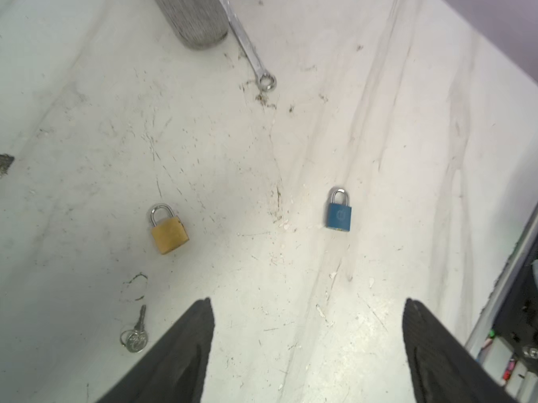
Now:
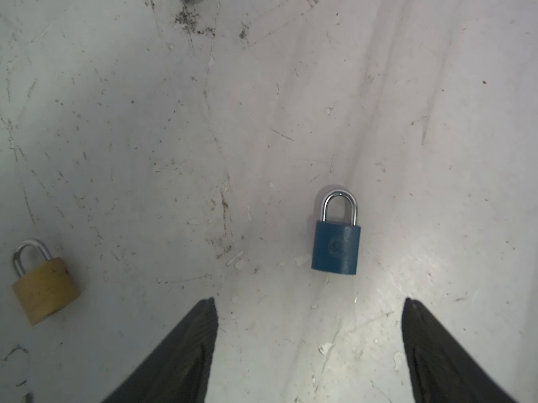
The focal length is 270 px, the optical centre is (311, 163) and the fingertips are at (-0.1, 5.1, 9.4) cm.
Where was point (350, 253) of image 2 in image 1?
[347, 219]
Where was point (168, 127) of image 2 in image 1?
[248, 150]
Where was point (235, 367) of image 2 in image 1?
[282, 286]
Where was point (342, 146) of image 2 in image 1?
[340, 169]
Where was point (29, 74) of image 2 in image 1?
[167, 114]
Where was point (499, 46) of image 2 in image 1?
[410, 131]
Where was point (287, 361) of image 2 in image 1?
[311, 282]
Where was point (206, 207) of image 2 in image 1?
[268, 194]
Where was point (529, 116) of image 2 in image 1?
[424, 163]
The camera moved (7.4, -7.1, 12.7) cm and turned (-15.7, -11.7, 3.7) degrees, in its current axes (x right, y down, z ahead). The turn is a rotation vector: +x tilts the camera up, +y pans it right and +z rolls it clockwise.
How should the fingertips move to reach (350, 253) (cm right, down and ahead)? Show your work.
Match in image 1: (347, 219)
Lens distortion: small
Corrected for the turn = (347, 219) rotated by (15.7, 11.7, -3.7) degrees = (406, 141)
Disparity in y = 141 - 253 = -112 px
Pixels from centre = 141 - 163 = -22 px
Depth = (focal length · move down - pixels from centre · move ahead) / disparity = (270 · (-7.1) - (-22) · 12.7) / (-112) = (-1917 - (-279.4)) / (-112) = -1637.6 / (-112) = 14.6 cm
Right of the camera ≈ 2.1 cm
Down from the camera ≈ 4.5 cm
Offset = (right, down, depth) - fingertips = (2.1, 4.5, 14.6) - (-0.1, 5.1, 9.4) = (2.2, -0.6, 5.2) cm
Would closing now pinch that exact spot? no
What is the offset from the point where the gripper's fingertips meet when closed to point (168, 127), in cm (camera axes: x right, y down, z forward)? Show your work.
Match in image 1: (248, 150)
Lens distortion: small
Corrected for the turn = (248, 150) rotated by (15.7, 11.7, -3.7) degrees = (300, 77)
Disparity in x = 300 - 168 = 132 px
Pixels from centre = 300 - 311 = -11 px
Depth = (focal length · move right - pixels from centre · move ahead) / disparity = (270 · 7.4 - (-11) · 12.7) / 132 = (1998 - (-139.7)) / 132 = 2137.7 / 132 = 16.2 cm
Right of the camera ≈ -8.5 cm
Down from the camera ≈ -2.0 cm
Offset = (right, down, depth) - fingertips = (-8.5, -2.0, 16.2) - (-0.1, 5.1, 9.4) = (-8.4, -7.1, 6.8) cm
Would closing now pinch that exact spot? no
